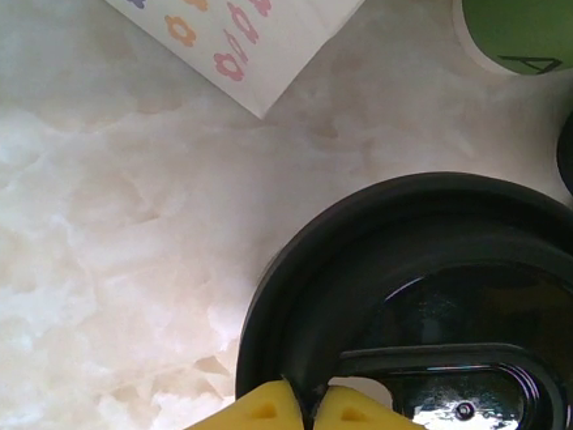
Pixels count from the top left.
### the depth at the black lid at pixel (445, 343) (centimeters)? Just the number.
9.8

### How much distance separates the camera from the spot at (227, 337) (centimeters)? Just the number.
22.6

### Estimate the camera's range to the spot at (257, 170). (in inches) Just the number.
9.0

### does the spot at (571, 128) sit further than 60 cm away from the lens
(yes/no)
No.

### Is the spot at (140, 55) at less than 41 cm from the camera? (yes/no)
Yes.

